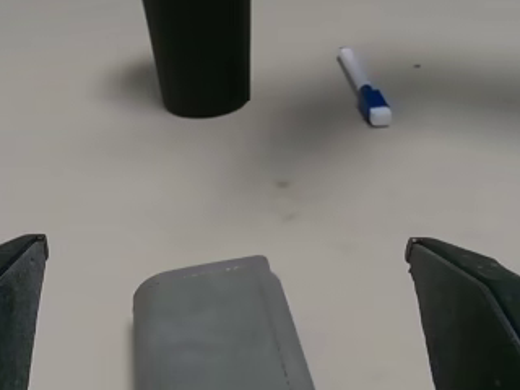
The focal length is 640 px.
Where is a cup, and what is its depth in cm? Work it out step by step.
Location: (194, 8)
Edges: (149, 25), (251, 0)
Size in the image = sqrt((251 - 149)^2 + (25 - 0)^2) = 105 px
True size ≈ 6.4 cm
Distance from the camera = focal length * true size / size in the image = 640 * 6.4 / 105 = 39.0 cm
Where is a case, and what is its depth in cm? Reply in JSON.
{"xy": [229, 376], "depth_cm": 20.4}
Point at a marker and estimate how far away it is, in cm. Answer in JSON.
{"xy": [361, 85], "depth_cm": 41.0}
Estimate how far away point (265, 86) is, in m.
0.443
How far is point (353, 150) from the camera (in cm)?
35.9
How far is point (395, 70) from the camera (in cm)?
43.7
